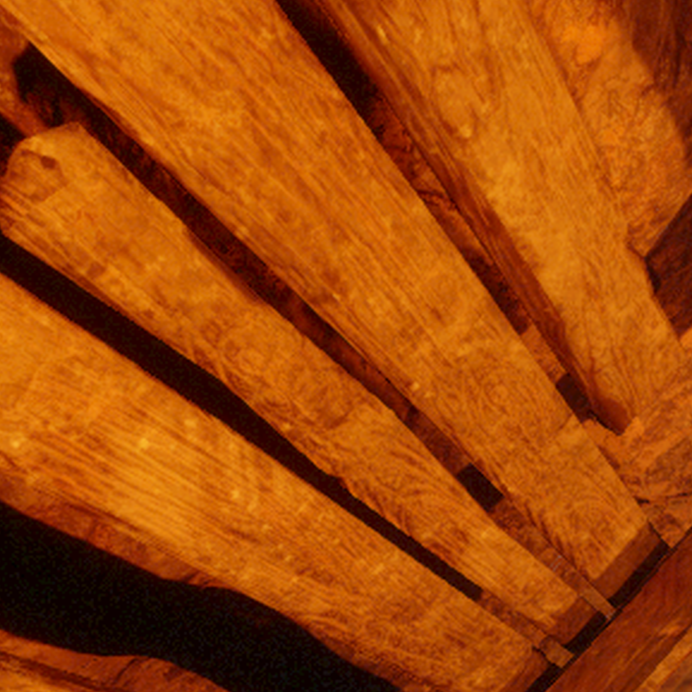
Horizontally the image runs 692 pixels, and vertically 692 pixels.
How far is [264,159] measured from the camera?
1.16m

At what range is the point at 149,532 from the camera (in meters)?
1.26

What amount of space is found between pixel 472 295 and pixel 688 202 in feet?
3.56

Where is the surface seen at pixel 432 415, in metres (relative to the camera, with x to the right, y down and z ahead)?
(0.17, 0.15, 1.52)

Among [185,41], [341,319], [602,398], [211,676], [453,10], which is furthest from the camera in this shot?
[211,676]

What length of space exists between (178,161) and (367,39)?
0.33 metres

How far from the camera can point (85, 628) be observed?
78.0 inches

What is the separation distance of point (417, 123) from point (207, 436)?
592mm

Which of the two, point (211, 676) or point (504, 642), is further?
point (211, 676)

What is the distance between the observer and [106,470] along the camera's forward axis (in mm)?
1174

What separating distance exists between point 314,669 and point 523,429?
55.3 inches

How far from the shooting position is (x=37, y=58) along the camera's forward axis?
1.47 metres

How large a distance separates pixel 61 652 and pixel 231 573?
917 mm

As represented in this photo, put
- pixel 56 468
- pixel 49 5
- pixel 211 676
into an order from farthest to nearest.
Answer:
1. pixel 211 676
2. pixel 56 468
3. pixel 49 5

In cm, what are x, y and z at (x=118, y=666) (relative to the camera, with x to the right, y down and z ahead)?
(-70, 99, 222)

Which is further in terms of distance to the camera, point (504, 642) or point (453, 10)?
point (504, 642)

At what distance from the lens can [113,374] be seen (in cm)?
114

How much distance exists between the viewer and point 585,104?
1867 mm

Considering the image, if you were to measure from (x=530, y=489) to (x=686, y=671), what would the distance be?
2.40 m

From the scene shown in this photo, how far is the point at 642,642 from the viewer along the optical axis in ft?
6.40

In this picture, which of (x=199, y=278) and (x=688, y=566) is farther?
(x=688, y=566)

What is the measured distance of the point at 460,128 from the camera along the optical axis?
130cm

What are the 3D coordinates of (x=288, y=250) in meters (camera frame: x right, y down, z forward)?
(-0.09, -0.13, 1.22)
